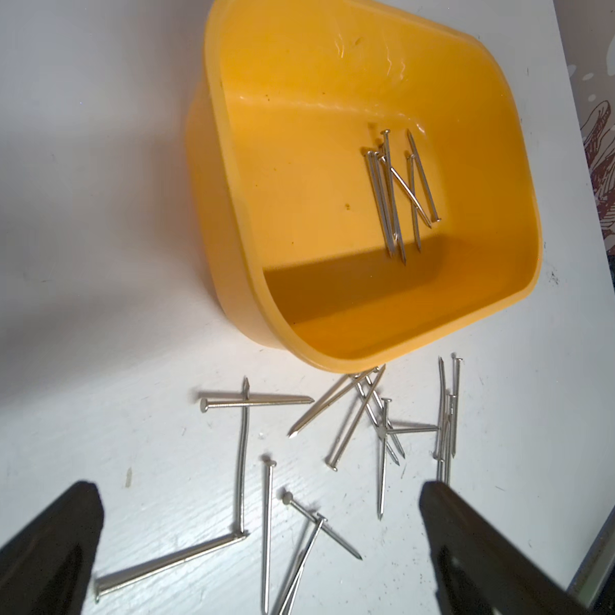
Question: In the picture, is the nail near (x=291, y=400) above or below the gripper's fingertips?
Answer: Above.

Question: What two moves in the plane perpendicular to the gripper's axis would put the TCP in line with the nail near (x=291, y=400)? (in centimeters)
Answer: 1.6 centimeters to the right, then 5.1 centimeters down.

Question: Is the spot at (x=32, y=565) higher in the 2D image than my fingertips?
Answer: No.

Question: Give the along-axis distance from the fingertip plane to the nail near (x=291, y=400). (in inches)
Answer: 3.6 inches.

